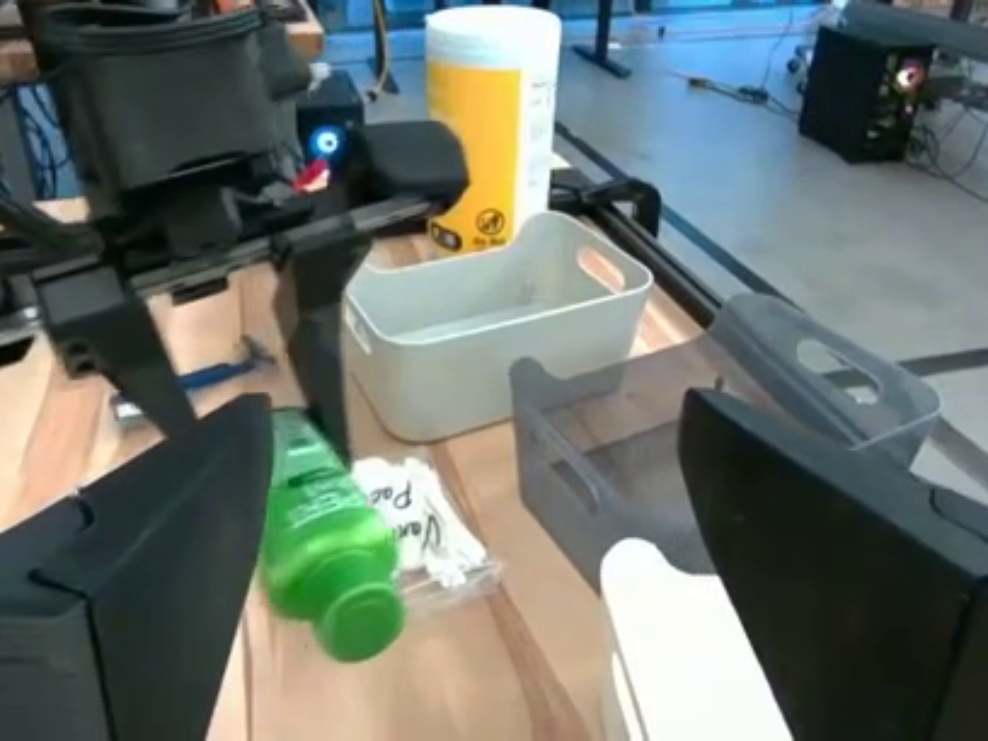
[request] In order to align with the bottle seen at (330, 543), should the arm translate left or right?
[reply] left
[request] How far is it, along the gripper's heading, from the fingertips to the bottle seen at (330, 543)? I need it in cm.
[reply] 6.9 centimeters
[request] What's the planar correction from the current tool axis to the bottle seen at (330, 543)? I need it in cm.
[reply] 3.3 centimeters to the left and 7.1 centimeters down
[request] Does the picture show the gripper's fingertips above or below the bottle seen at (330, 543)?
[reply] above
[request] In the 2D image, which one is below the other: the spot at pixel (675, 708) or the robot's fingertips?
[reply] the spot at pixel (675, 708)
